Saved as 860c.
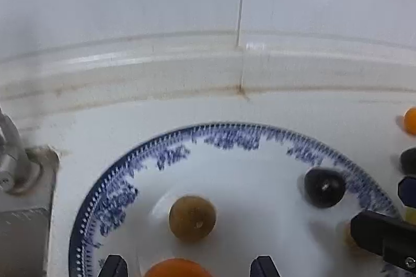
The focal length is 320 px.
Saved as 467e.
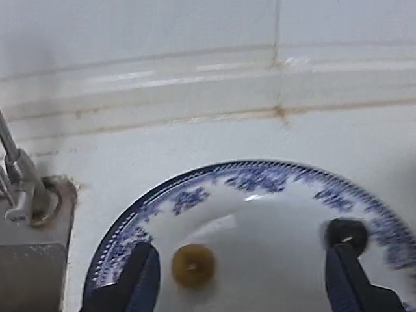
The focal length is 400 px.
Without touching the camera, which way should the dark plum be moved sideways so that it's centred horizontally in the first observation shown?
left

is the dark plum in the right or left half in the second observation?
right

